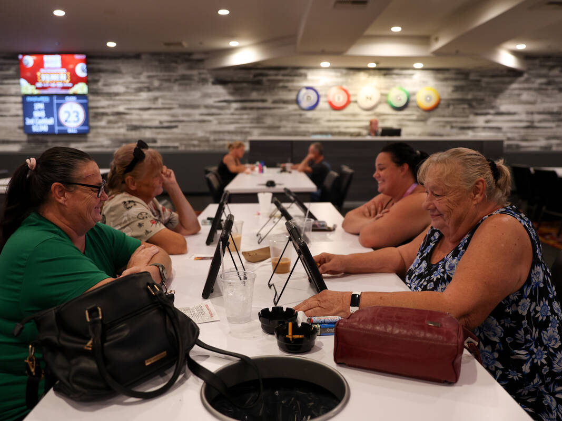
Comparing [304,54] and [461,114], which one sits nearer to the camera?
[304,54]

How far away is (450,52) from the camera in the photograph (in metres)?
8.87

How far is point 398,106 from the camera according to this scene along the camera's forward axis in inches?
407

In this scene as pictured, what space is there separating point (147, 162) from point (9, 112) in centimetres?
924

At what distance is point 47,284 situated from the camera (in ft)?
4.01

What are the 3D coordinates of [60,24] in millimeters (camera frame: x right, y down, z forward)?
(-3518, -2958, 7286)

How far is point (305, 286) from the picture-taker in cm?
182

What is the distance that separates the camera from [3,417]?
1.23 metres

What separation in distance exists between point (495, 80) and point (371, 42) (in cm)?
350

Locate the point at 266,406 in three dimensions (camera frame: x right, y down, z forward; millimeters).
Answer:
(-36, 474, 1116)

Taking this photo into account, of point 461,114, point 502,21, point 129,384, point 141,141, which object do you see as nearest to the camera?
point 129,384

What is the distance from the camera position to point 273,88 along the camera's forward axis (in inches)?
399

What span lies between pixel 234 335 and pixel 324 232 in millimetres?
1553

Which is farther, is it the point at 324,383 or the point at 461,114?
the point at 461,114

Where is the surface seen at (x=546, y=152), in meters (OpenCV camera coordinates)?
(5.89, -1.29, 10.30)

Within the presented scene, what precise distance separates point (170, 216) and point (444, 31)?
7.05 meters

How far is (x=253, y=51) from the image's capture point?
9.09 m

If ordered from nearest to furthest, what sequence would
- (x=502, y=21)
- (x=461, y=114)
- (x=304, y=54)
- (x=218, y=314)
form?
(x=218, y=314), (x=502, y=21), (x=304, y=54), (x=461, y=114)

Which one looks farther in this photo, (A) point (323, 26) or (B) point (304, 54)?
(B) point (304, 54)

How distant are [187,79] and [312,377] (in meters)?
9.59

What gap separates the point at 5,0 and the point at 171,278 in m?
5.94

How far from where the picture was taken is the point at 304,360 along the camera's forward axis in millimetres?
1185

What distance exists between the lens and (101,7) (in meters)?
6.32
